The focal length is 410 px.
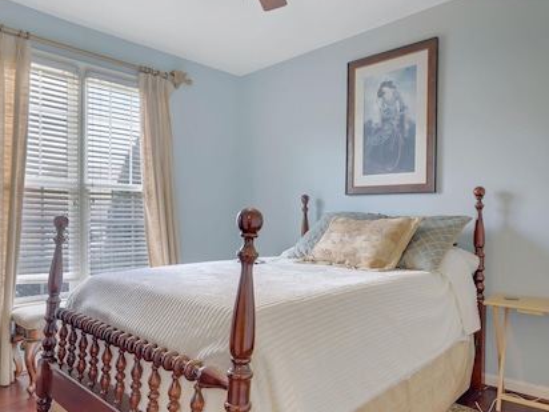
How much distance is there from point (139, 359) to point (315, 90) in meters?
2.93

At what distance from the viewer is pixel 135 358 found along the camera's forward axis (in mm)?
1484

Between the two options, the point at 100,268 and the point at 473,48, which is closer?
the point at 473,48

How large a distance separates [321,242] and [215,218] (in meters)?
1.73

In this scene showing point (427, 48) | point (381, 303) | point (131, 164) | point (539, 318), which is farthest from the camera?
point (131, 164)

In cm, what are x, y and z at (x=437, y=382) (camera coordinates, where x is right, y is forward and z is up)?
(86, 207, -93)

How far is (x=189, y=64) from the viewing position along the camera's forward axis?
13.3ft

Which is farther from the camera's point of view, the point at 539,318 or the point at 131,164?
the point at 131,164

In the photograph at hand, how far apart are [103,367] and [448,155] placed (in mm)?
2496

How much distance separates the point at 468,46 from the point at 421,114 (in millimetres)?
524

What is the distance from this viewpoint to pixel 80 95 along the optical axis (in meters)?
3.35

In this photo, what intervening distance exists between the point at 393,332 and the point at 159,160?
104 inches

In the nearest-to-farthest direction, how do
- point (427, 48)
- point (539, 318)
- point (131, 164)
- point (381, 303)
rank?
point (381, 303) → point (539, 318) → point (427, 48) → point (131, 164)

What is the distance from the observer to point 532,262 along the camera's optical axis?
2451mm

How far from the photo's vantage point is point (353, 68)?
3429mm

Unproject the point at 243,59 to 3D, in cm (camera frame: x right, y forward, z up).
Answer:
(-30, 406, 141)

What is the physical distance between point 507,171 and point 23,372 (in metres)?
3.56

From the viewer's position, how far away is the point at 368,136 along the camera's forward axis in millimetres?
3299

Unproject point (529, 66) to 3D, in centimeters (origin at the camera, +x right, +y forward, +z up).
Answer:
(160, 253, 87)

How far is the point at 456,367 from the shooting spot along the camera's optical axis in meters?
2.27

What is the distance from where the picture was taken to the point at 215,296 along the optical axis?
1.51m

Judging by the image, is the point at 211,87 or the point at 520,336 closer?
the point at 520,336

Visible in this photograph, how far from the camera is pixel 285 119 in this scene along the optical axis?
403 centimetres
